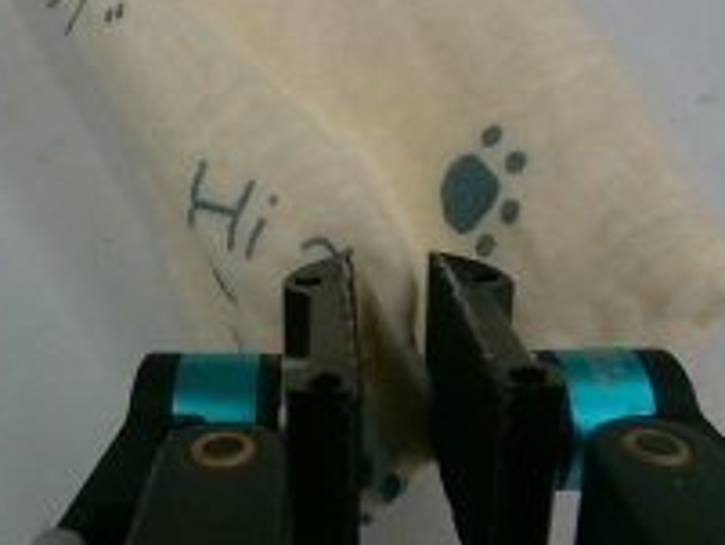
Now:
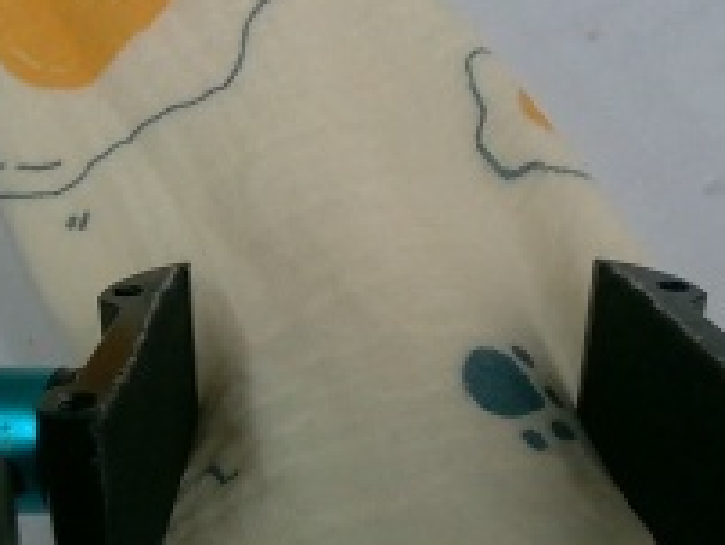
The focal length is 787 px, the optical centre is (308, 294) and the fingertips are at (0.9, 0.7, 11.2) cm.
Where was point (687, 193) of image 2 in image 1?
[682, 102]
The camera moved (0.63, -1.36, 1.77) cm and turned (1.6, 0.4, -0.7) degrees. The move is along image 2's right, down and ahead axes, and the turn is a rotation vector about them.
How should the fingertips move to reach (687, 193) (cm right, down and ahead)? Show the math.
Match in image 1: (682, 102)
Lens distortion: small
Corrected for the turn = (682, 102) rotated by (-1.6, -0.4, 0.7) degrees = (675, 130)
Shift in y = 130 - 193 = -63 px
Pixels from centre = 130 - 294 = -164 px
Depth = (focal length · move down - pixels from centre · move ahead) / shift = (787 · (-1.36) - (-164) · 1.77) / (-63) = (-1070.32 - (-290.28)) / (-63) = -780.04 / (-63) = 12.4 cm
Right of the camera = (x - centre x) · depth / focal length = (687 - 308) · 12.4 / 787 = 6.0 cm
Down from the camera = (y - centre y) · depth / focal length = (193 - 294) · 12.4 / 787 = -1.6 cm
Offset = (right, down, depth) - fingertips = (6.0, -1.6, 12.4) - (0.9, 0.7, 11.2) = (5.1, -2.3, 1.2) cm
Between the fingers? no
